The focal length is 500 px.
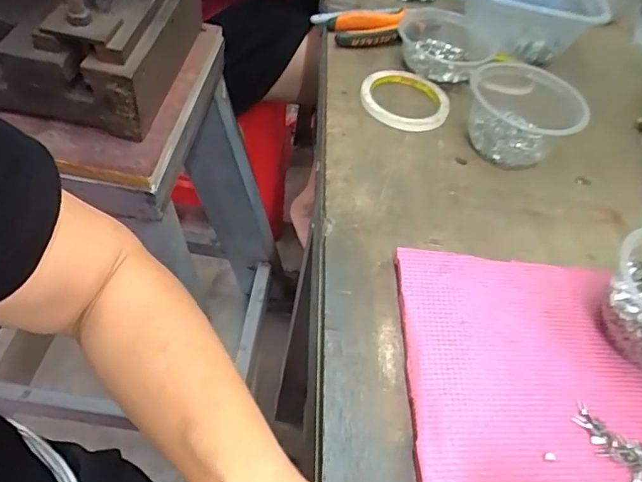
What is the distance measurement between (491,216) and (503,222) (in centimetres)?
1.3

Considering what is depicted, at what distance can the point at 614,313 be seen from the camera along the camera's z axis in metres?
0.367

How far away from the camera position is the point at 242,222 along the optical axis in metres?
0.941

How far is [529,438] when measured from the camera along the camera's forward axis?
326 millimetres

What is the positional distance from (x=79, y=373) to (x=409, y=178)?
2.554ft

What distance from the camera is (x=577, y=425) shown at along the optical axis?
33.6cm

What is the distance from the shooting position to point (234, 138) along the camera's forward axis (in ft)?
2.615

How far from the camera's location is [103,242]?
11.69 inches

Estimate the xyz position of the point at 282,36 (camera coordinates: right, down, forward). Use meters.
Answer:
(-0.065, -0.349, 0.864)

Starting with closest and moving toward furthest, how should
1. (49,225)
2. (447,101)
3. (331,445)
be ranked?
(49,225), (331,445), (447,101)

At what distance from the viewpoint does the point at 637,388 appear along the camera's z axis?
1.186 ft

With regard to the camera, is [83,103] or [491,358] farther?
[83,103]

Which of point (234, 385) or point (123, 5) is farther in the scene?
point (123, 5)

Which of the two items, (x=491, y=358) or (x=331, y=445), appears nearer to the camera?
(x=331, y=445)

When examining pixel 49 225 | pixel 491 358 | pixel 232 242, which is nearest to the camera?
pixel 49 225

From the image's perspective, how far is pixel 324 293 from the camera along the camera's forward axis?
392mm

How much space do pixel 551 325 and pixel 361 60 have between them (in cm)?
38.2

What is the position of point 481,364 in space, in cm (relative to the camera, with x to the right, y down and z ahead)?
(11.3, 8.7, 35.5)

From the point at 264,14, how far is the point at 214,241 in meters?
0.451

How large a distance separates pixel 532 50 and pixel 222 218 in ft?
1.933

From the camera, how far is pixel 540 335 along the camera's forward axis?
378 mm

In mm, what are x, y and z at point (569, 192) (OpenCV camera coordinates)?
(247, -48, 503)

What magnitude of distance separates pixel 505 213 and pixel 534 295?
3.72 inches
